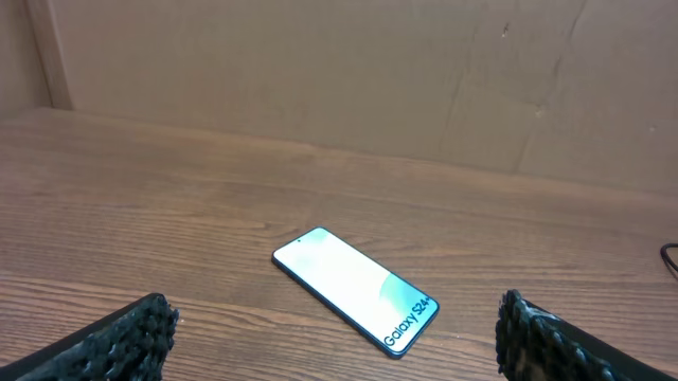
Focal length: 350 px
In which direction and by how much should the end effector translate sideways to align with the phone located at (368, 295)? Should be 1.0 inches right.
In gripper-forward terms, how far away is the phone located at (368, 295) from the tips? About 6.7 inches, forward only.
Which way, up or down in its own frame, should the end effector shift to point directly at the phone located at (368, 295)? Go down.
